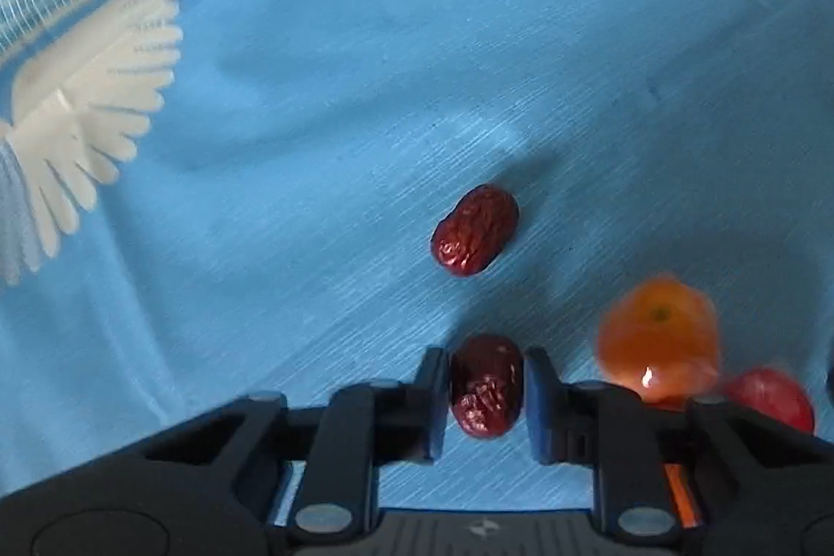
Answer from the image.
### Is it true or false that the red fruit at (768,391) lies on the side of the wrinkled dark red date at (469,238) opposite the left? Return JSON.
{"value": "true"}

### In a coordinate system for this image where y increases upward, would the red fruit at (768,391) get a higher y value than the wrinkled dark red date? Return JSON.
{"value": "no"}

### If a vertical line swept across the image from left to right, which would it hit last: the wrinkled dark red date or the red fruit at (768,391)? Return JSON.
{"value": "the red fruit"}

